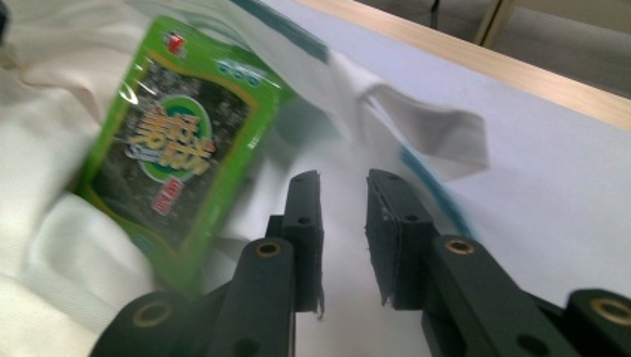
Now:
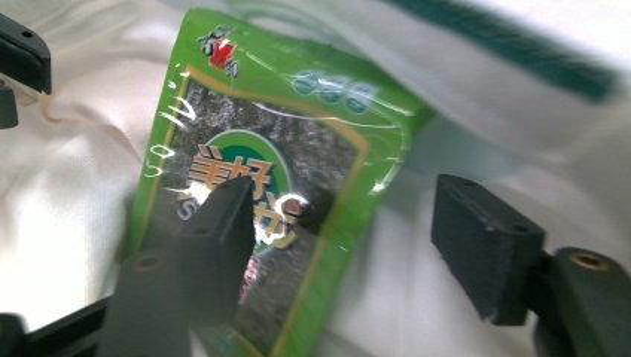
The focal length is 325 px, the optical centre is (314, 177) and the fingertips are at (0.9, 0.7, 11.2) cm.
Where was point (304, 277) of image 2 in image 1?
[209, 193]
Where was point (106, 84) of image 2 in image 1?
[80, 62]
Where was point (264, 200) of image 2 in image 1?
[191, 142]
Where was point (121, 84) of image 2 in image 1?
[92, 63]
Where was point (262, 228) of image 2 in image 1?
[187, 161]
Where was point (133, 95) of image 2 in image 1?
[102, 72]
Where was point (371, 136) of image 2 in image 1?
[260, 101]
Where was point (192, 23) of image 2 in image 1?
[160, 24]
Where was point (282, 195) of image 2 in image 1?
[203, 139]
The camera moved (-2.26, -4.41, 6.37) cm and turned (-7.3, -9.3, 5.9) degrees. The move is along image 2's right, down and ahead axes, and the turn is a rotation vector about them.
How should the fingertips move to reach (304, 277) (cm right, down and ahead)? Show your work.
Match in image 1: (209, 193)
Lens distortion: small
With the camera's turn undone = (209, 193) rotated by (7.3, 9.3, -5.9) degrees = (265, 159)
Shift in y = 159 - 277 = -118 px
Pixels from centre = 159 - 177 = -18 px
Depth = (focal length * move down - pixels from centre * move ahead) / shift = (325 * (-4.41) - (-18) * 6.37) / (-118) = (-1433.25 - (-114.66)) / (-118) = -1318.59 / (-118) = 11.2 cm
Right of the camera = (x - centre x) * depth / focal length = (304 - 314) * 11.2 / 325 = -0.3 cm
Down from the camera = (y - centre y) * depth / focal length = (277 - 177) * 11.2 / 325 = 3.4 cm
From the fingertips = (right, down, depth) - fingertips = (-0.3, 3.4, 11.2) - (0.9, 0.7, 11.2) = (-1.2, 2.7, 0.0) cm
Would the fingertips close on that exact spot? no
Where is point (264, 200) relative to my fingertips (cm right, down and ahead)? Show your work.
Match in image 1: (191, 142)
Lens distortion: small
With the camera's turn undone = (191, 142) rotated by (7.3, 9.3, -5.9) degrees = (242, 112)
Shift in y = 112 - 200 = -88 px
Pixels from centre = 112 - 177 = -65 px
Depth = (focal length * move down - pixels from centre * move ahead) / shift = (325 * (-4.41) - (-65) * 6.37) / (-88) = (-1433.25 - (-414.05)) / (-88) = -1019.2 / (-88) = 11.6 cm
Right of the camera = (x - centre x) * depth / focal length = (264 - 314) * 11.6 / 325 = -1.8 cm
Down from the camera = (y - centre y) * depth / focal length = (200 - 177) * 11.6 / 325 = 0.8 cm
From the fingertips = (right, down, depth) - fingertips = (-1.8, 0.8, 11.6) - (0.9, 0.7, 11.2) = (-2.7, 0.1, 0.4) cm
Would the fingertips close on that exact spot? maybe
